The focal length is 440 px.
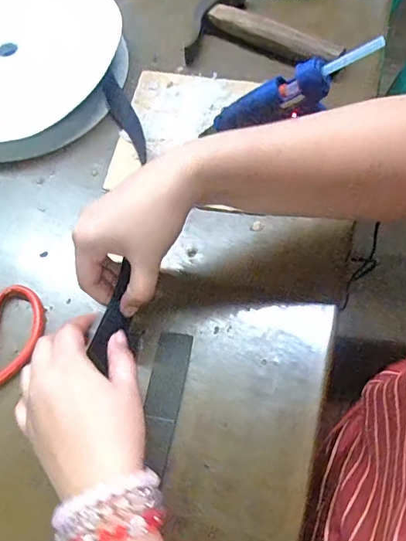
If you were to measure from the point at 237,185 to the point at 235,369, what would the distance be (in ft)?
0.480

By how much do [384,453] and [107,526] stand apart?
17.2 centimetres

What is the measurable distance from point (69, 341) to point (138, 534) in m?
0.123

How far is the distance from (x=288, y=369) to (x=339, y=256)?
112 millimetres

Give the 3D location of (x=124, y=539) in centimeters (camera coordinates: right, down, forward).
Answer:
(-3.9, 13.5, 20.7)

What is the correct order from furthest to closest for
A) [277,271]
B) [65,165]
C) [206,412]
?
1. [65,165]
2. [277,271]
3. [206,412]

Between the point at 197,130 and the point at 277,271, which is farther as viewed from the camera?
the point at 197,130

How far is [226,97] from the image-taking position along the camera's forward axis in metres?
0.482

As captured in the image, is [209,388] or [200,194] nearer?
[200,194]

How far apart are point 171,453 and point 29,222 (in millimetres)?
258

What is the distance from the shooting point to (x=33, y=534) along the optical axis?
0.301 metres

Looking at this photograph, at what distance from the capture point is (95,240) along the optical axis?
30.5 cm

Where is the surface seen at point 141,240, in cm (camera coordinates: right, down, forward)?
(-4.3, -2.0, 30.7)

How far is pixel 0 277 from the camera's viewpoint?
399mm

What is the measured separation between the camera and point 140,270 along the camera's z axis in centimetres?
31.4

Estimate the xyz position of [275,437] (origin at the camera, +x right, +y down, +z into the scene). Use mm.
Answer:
(56, 129, 338)

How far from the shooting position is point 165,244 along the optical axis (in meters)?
0.315

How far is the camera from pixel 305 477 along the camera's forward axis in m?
0.324

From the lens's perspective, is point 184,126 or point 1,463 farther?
point 184,126

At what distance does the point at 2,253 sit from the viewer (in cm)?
41.2

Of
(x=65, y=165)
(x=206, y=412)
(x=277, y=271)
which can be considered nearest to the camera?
(x=206, y=412)

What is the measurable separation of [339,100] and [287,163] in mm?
280

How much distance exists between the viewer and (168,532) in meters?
0.295
